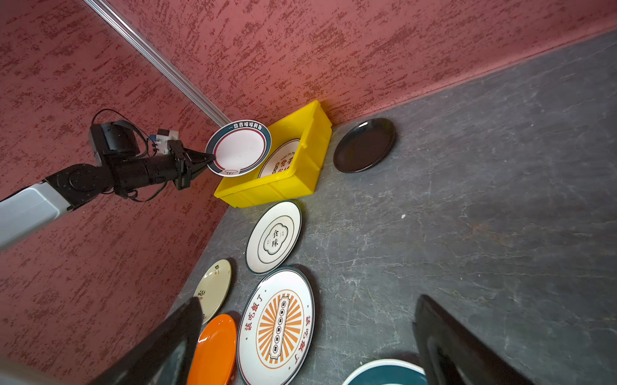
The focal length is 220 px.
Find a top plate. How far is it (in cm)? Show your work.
Position in the image: (241, 143)
Edges: (214, 155), (271, 138)
Apparent size = sqrt((271 - 214)**2 + (155 - 138)**2) = 59 px
Real size ~ 15.8 cm
Distance = focal length * real size / apparent size = 220 * 15.8 / 59 = 58.9 cm
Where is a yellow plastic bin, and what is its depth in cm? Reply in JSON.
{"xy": [247, 190], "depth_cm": 60.5}
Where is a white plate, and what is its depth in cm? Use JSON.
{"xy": [275, 334], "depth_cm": 37.3}
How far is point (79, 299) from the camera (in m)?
0.573
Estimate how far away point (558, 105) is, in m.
0.295
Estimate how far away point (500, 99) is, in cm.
35.3
